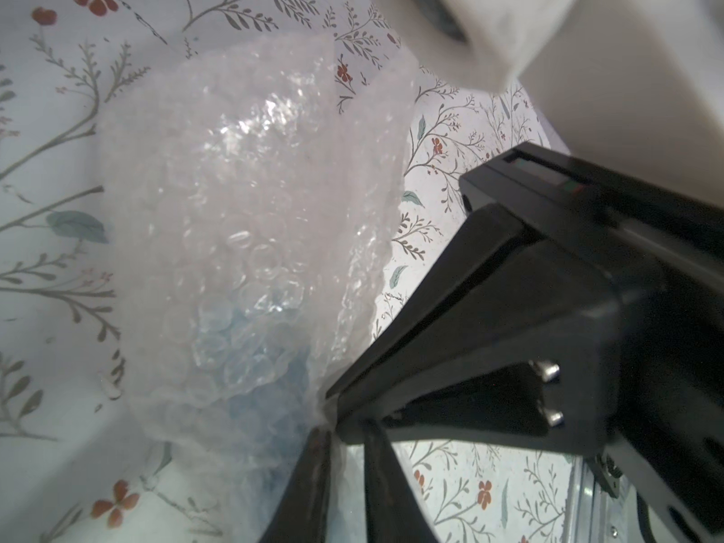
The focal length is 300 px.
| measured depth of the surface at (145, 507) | 10.4 cm |
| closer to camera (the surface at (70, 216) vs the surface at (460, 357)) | The surface at (460, 357) |
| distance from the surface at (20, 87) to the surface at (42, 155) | 2.5 cm |
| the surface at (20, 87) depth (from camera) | 10.6 cm |
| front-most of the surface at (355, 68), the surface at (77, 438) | The surface at (77, 438) |
